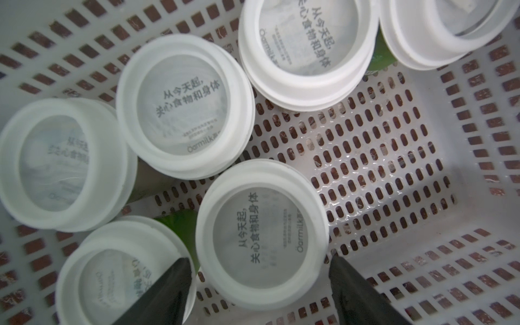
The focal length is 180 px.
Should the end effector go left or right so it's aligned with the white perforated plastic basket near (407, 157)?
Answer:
right
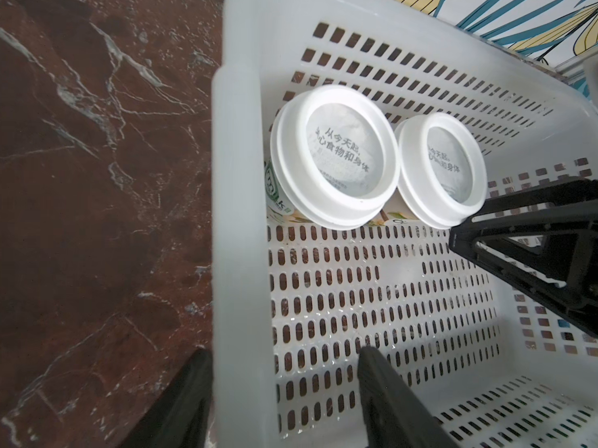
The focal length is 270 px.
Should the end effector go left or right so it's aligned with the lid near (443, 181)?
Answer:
right
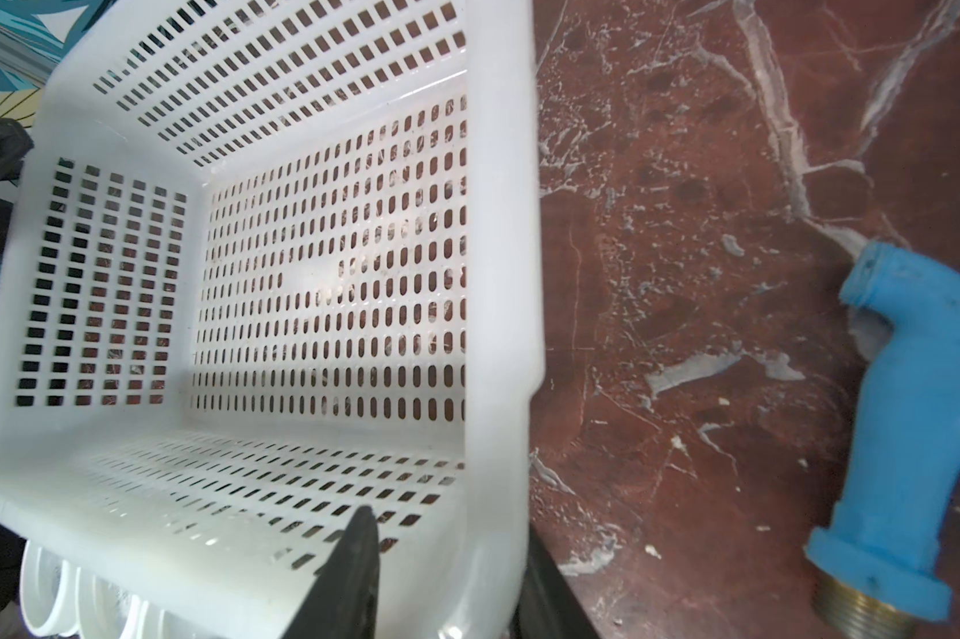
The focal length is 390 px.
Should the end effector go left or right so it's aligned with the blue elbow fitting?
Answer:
right
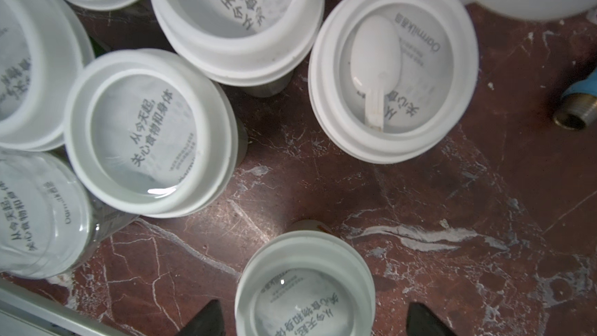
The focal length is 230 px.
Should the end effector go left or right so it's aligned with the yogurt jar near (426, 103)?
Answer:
right
